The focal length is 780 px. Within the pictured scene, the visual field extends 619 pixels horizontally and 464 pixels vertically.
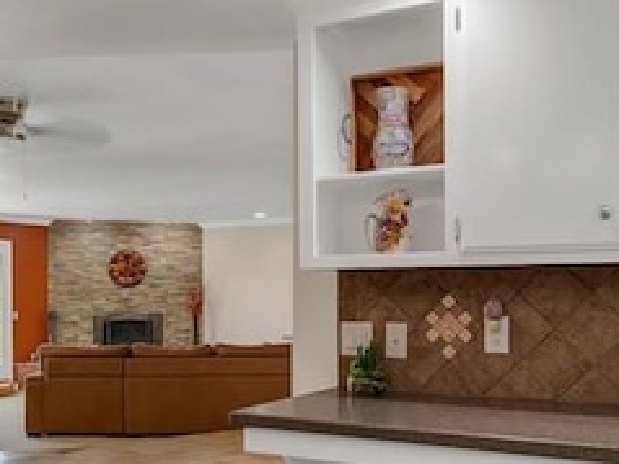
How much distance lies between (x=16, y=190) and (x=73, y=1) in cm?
655

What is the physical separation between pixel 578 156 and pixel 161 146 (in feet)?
15.8

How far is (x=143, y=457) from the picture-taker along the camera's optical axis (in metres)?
6.13

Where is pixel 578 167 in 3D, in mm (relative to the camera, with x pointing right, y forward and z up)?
(729, 2190, 169)

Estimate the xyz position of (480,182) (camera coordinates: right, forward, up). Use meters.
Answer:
(0.49, 2.32, 0.14)

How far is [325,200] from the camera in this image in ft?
8.89

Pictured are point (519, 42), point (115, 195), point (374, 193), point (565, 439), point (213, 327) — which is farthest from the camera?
point (213, 327)

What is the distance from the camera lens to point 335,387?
2928 millimetres

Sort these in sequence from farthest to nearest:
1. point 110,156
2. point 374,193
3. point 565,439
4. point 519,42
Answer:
point 110,156, point 374,193, point 519,42, point 565,439

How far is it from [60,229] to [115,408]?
510 centimetres

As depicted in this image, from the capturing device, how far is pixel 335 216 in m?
2.78

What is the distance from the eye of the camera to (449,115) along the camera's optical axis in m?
2.38

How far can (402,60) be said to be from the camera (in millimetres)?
2746

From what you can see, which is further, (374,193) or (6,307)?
(6,307)

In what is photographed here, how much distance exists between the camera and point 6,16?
269 cm

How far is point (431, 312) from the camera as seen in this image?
2687mm

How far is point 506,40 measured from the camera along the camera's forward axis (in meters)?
2.31

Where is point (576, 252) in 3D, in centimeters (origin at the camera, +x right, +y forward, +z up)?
(73, 218, -6)

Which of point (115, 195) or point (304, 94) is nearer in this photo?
point (304, 94)

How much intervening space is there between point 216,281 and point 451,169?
33.9 feet

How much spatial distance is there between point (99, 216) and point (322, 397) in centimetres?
932

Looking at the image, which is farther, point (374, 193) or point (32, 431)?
point (32, 431)

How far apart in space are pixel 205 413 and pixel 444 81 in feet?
17.9
